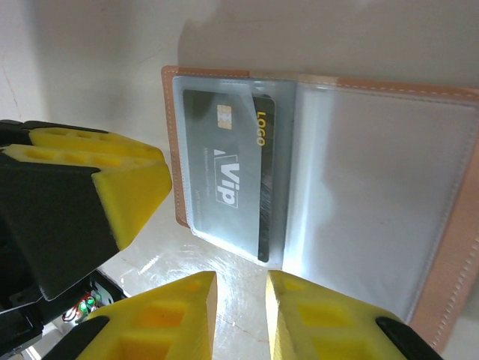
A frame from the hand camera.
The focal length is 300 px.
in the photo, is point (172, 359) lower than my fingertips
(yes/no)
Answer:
yes
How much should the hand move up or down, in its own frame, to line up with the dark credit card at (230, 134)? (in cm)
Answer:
up 3 centimetres
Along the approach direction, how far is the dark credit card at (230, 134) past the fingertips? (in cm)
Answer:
6 centimetres
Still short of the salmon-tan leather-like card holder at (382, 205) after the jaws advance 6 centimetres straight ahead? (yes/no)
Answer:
no
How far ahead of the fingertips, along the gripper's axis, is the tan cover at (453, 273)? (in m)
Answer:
0.01 metres
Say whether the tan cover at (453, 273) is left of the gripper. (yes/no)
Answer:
no
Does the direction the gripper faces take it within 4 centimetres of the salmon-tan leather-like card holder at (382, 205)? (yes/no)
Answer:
no
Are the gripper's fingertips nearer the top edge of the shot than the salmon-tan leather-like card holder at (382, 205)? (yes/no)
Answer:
no
